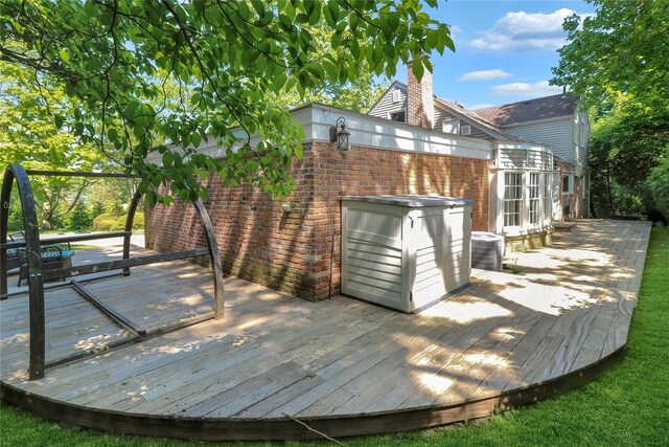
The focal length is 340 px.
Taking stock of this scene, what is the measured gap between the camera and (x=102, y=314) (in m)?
4.60

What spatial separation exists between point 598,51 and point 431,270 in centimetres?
978

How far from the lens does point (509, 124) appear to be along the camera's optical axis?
58.2 ft

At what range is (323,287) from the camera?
5152 mm

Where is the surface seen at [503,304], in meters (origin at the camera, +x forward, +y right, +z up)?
(4.89, 2.45, -1.17)

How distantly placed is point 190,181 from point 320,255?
123 inches

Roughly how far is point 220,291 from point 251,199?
2.30 metres

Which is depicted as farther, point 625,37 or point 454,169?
point 625,37

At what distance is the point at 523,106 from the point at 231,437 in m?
21.7

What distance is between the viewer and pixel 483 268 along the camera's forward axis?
6961 mm

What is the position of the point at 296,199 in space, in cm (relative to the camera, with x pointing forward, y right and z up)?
(522, -59, 37)

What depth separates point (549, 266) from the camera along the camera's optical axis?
723 centimetres

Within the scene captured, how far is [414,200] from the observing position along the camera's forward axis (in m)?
4.87

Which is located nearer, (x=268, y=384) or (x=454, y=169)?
(x=268, y=384)

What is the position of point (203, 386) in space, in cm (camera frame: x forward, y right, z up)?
(284, -111, -137)

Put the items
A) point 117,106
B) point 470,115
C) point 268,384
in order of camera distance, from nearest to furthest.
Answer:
point 117,106, point 268,384, point 470,115

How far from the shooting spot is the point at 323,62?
1909 millimetres

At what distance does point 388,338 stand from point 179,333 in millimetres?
2446

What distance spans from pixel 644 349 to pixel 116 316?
20.0 ft

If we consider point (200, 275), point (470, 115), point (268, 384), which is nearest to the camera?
point (268, 384)

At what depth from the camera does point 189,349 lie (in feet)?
11.7

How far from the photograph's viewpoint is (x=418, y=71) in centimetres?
176

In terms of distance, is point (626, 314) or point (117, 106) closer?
point (117, 106)
